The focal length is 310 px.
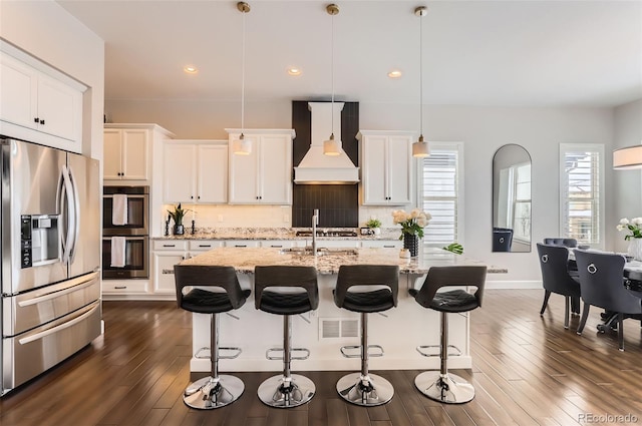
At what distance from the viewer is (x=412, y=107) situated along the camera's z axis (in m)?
5.29

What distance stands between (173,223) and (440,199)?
175 inches

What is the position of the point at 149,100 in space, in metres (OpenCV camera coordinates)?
(-2.79, -1.84, 5.10)

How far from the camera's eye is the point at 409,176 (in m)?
4.89

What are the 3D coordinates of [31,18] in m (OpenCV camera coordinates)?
(-2.29, -1.54, 2.47)

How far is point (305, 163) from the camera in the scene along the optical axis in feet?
15.7

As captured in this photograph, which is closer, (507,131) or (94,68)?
(94,68)

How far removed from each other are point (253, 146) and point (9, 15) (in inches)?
111

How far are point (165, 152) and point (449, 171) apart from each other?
15.2ft

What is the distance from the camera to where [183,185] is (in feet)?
15.8

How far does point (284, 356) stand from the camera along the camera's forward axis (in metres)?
2.20

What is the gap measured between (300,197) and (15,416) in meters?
3.87

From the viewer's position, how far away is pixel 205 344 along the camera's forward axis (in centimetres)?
254

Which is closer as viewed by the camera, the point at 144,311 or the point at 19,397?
the point at 19,397

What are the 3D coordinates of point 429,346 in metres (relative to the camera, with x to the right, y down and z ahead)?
(0.83, 1.02, 2.38)

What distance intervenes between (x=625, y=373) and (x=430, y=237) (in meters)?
3.02

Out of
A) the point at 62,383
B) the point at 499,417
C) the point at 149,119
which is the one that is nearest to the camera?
the point at 499,417

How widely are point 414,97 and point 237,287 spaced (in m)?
4.34

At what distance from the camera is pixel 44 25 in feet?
8.51

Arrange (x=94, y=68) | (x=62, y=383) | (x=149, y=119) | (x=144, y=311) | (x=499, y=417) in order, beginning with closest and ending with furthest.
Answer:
(x=499, y=417) < (x=62, y=383) < (x=94, y=68) < (x=144, y=311) < (x=149, y=119)

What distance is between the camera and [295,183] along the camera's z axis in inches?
201

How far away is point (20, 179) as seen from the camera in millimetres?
2230
